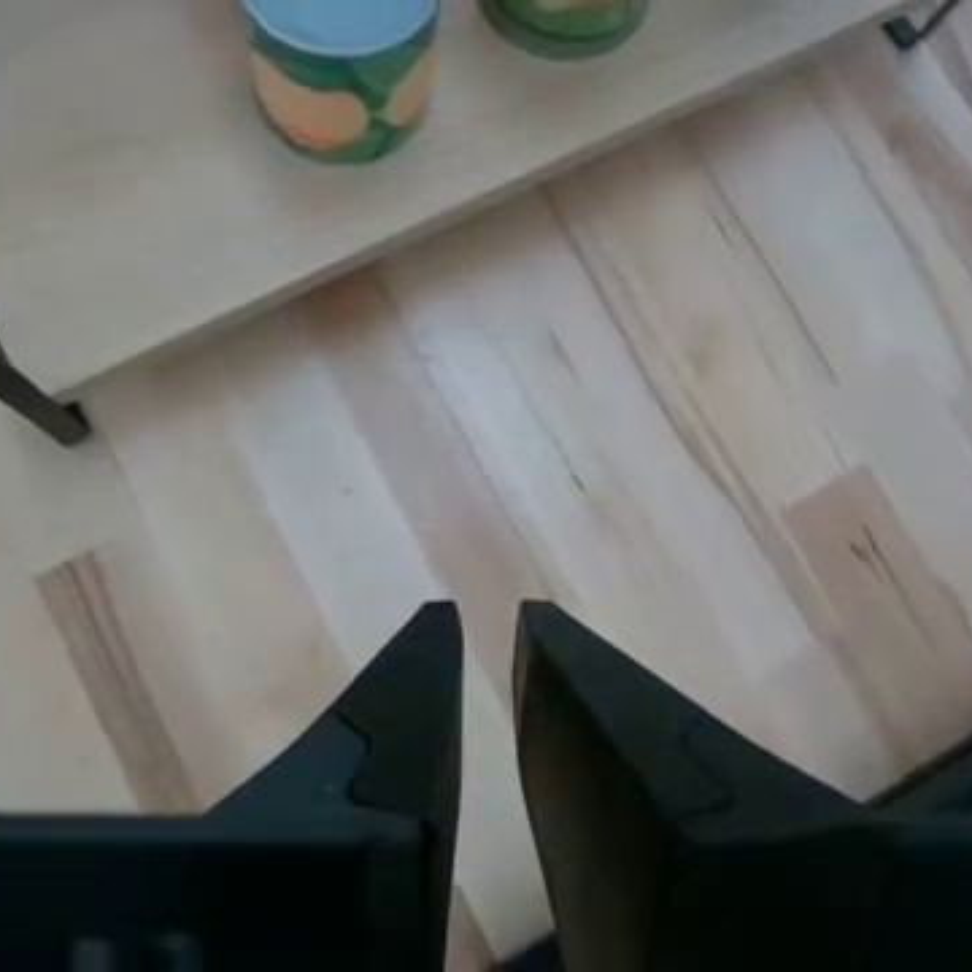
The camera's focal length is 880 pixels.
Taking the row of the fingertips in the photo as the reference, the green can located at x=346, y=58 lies above it.
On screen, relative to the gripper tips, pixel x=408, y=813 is lower.
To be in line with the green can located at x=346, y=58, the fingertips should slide 1.1in left.
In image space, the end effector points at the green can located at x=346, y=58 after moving up.
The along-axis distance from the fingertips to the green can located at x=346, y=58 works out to 7.3in.
